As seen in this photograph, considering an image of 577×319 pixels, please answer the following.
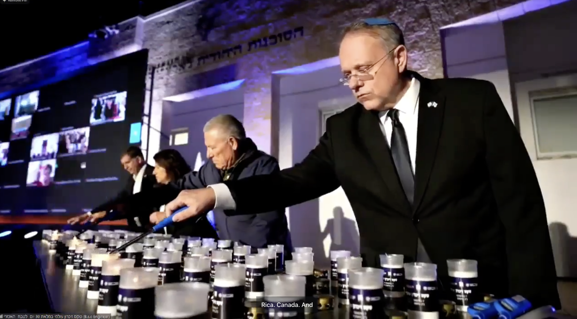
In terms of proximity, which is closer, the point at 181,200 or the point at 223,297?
the point at 223,297

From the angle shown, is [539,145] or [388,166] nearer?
[388,166]

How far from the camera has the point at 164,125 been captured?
5.41 meters

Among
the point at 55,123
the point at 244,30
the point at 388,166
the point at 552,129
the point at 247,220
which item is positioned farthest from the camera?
the point at 55,123

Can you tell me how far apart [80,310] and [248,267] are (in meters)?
0.41

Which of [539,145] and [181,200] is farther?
[539,145]

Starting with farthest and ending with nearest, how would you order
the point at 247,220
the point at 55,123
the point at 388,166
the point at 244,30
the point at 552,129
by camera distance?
the point at 55,123
the point at 244,30
the point at 552,129
the point at 247,220
the point at 388,166

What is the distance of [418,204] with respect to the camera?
1.12 meters

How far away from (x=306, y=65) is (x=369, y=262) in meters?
3.24

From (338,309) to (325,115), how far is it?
3.93 metres

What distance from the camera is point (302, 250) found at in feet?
4.32

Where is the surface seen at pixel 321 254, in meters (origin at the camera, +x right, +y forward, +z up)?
(0.40, 4.43, -1.16)

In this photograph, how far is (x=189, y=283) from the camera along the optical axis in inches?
31.4

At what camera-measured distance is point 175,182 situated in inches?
110

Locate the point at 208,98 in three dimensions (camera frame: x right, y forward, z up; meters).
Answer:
(-1.23, 5.59, 0.94)

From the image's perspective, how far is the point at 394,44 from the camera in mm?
1288

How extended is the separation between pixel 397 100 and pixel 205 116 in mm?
4595

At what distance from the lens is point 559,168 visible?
3.51 meters

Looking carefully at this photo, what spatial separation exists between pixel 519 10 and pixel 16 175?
725 centimetres

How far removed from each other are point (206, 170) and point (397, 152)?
1.79 m

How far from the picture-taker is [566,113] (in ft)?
11.6

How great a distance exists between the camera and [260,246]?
2141mm

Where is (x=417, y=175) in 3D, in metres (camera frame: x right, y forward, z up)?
(0.40, 1.14, -0.05)
